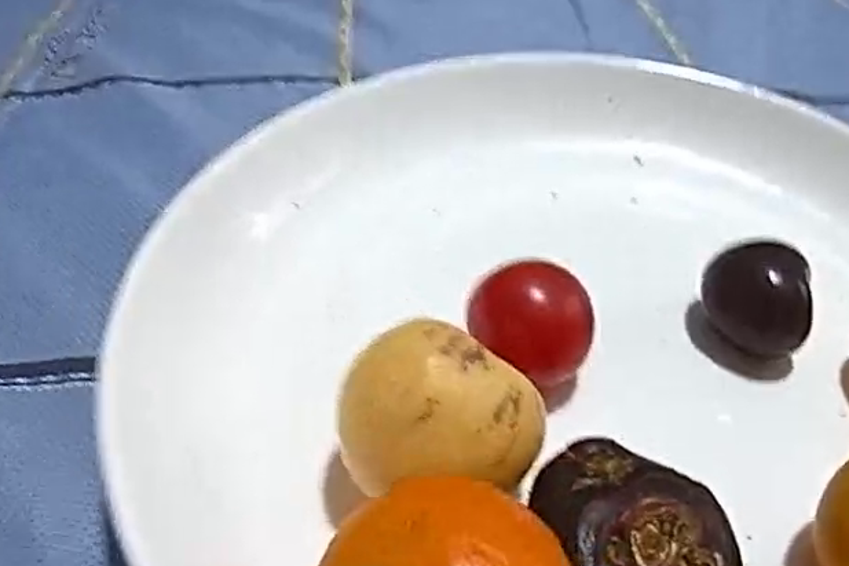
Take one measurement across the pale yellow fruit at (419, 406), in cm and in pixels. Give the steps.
True size ≈ 4.0 cm
Endpoints: (335, 409), (543, 403)
Size in pixels = √((543 - 335)² + (409 - 403)²) = 208 px
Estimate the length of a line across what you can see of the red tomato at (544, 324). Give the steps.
True size ≈ 3.0 cm
Endpoints: (487, 274), (585, 360)
Size in pixels = √((585 - 487)² + (360 - 274)²) = 130 px
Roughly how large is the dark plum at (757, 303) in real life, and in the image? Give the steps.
True size ≈ 3.2 cm
Endpoints: (757, 240), (757, 362)
Size in pixels = 362 - 240 = 122 px
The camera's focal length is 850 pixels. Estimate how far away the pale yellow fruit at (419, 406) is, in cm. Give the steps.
Distance from the camera = focal length × true size / size in pixels = 850 × 4.0 / 208 = 16.3 cm
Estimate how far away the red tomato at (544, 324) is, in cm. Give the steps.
Distance from the camera = focal length × true size / size in pixels = 850 × 3.0 / 130 = 19.6 cm
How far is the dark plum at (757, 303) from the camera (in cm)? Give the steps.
Distance from the camera = focal length × true size / size in pixels = 850 × 3.2 / 122 = 22.3 cm
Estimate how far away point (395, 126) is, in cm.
25.1
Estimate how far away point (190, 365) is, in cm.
18.4
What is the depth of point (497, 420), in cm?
15.9
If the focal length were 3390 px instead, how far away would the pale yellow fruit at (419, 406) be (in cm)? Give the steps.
Distance from the camera = focal length × true size / size in pixels = 3390 × 4.0 / 208 = 65.2 cm
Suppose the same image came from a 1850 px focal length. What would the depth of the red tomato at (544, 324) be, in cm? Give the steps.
Distance from the camera = focal length × true size / size in pixels = 1850 × 3.0 / 130 = 42.7 cm
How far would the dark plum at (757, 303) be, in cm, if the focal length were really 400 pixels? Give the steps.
Distance from the camera = focal length × true size / size in pixels = 400 × 3.2 / 122 = 10.5 cm
